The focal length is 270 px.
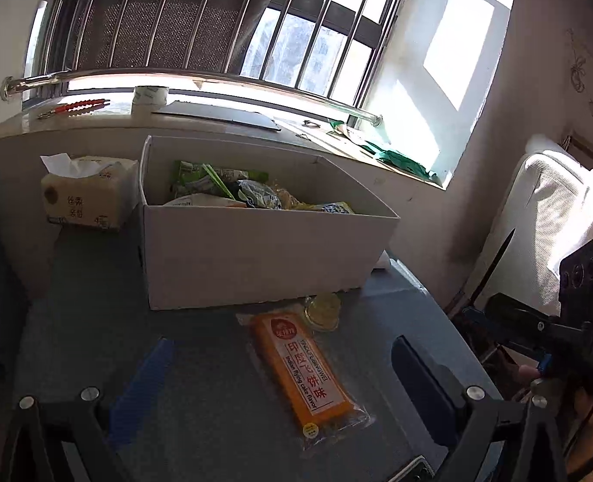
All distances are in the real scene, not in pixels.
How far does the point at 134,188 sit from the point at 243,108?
1.864 ft

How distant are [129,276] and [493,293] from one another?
948 mm

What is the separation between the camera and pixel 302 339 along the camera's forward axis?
9.92 inches

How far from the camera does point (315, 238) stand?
26.6cm

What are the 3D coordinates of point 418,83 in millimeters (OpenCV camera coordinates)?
(441, -569, 762)

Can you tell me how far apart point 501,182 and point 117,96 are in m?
1.362

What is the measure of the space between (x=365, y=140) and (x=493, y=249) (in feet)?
1.760

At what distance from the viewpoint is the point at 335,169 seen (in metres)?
0.425

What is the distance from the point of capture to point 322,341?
275 millimetres

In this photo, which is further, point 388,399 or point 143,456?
point 388,399

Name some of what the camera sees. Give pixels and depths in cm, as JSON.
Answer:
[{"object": "orange cake packet", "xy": [304, 375], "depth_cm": 21.8}, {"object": "tissue pack", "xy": [84, 195], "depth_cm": 25.9}, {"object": "table", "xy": [211, 431], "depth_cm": 16.0}, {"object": "white cardboard box", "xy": [263, 258], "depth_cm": 25.2}]

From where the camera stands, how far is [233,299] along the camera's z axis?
272mm

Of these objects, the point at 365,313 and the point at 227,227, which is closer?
the point at 227,227

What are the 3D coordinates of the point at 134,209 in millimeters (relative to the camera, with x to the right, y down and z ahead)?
(-252, -53, 359)

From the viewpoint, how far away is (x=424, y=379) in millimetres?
75

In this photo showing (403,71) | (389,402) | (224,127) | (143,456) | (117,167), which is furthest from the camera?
(403,71)

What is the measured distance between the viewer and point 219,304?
26.7 centimetres

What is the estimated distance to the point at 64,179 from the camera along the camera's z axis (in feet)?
0.785
